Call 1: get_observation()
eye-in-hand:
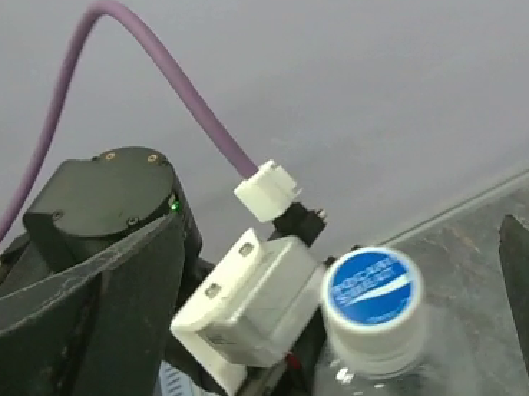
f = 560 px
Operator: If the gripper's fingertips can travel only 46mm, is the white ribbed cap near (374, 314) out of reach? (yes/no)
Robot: no
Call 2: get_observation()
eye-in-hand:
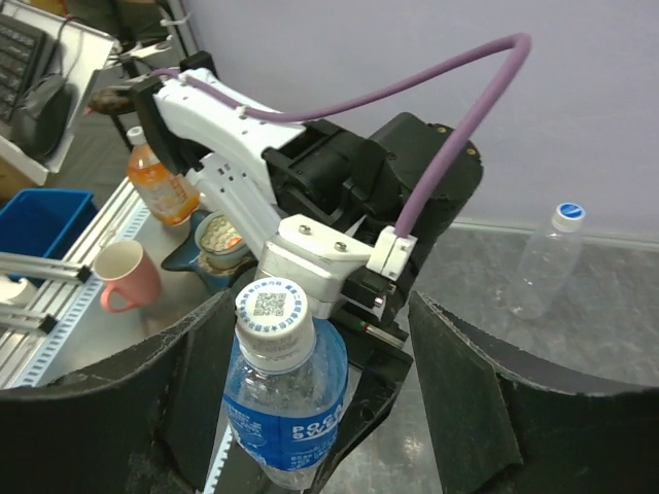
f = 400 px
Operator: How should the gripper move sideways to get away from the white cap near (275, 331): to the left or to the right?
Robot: right
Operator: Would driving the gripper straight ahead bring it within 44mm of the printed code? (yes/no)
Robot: yes
